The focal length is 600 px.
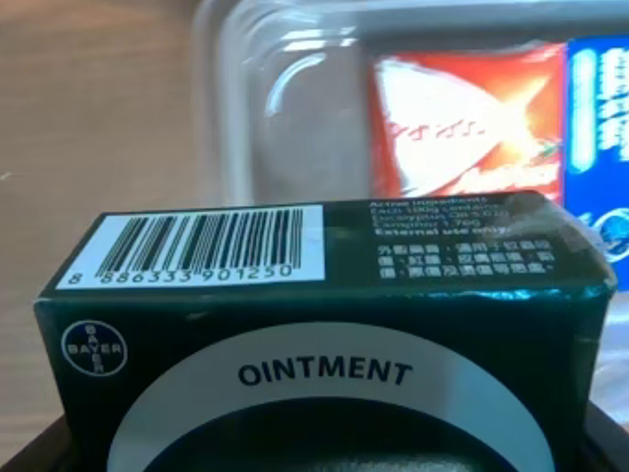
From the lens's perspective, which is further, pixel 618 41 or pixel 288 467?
pixel 618 41

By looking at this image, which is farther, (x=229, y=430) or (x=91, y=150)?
(x=91, y=150)

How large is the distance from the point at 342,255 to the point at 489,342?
0.018 m

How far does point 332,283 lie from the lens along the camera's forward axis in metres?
0.064

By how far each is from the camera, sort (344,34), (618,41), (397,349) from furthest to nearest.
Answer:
(344,34) → (618,41) → (397,349)

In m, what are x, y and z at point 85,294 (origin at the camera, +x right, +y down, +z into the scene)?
(-0.024, 0.006, 0.063)

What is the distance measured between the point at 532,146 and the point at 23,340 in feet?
0.729

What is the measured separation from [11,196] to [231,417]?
21.4 cm

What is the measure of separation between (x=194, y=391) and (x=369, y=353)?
0.064ft

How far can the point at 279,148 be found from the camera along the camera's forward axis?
250 millimetres

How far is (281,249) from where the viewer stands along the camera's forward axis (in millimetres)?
70

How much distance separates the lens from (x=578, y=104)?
221 mm

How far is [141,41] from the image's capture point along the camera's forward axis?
0.236 metres

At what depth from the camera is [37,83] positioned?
236 millimetres

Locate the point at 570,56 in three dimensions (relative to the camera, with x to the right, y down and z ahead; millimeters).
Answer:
(94, -66, 217)

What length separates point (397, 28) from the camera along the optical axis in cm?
24.3

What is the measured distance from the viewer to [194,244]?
0.073 metres

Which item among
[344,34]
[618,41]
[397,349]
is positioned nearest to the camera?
[397,349]

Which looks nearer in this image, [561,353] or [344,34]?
[561,353]

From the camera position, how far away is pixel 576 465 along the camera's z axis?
7.4 centimetres

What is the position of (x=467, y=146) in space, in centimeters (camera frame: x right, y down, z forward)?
(5.4, -3.2, 21.3)

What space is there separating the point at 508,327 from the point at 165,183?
0.675ft

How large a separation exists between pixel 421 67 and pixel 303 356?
16.4cm
